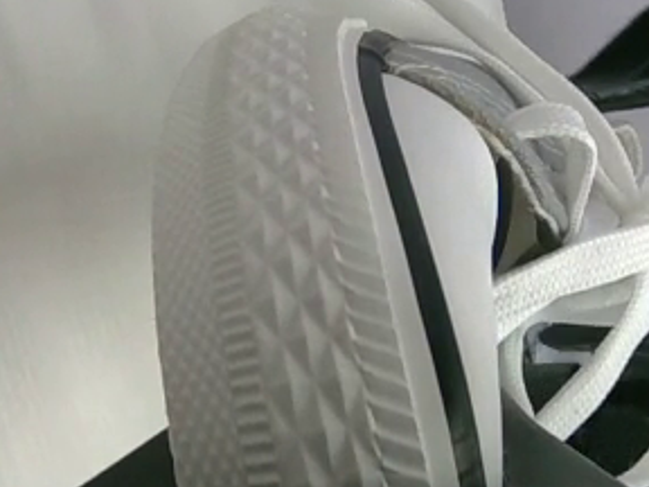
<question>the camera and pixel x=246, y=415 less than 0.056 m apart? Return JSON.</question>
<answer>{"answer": false}</answer>
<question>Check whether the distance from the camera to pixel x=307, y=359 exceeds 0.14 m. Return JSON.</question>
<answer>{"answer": false}</answer>
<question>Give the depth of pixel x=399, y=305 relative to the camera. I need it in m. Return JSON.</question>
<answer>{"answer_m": 0.079}</answer>
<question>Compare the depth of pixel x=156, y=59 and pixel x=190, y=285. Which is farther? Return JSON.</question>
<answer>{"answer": "pixel x=156, y=59"}</answer>
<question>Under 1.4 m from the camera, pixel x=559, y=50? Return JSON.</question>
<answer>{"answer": true}</answer>
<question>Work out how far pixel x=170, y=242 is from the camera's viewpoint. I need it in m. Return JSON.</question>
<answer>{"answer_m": 0.087}</answer>
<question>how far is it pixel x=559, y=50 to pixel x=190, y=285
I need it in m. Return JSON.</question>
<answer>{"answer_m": 0.730}</answer>
